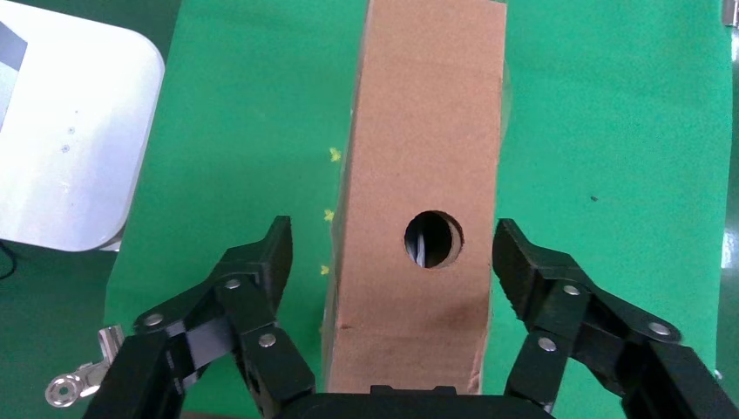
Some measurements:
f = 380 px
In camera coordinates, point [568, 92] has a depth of 14.8in.
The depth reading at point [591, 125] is 14.7in.
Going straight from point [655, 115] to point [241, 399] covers 18.9in.
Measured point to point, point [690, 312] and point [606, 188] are 5.5in apart.
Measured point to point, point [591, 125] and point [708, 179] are 5.0in apart.
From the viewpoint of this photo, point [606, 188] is 14.5in away.
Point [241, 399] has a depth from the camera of 13.4in.
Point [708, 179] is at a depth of 14.6in.
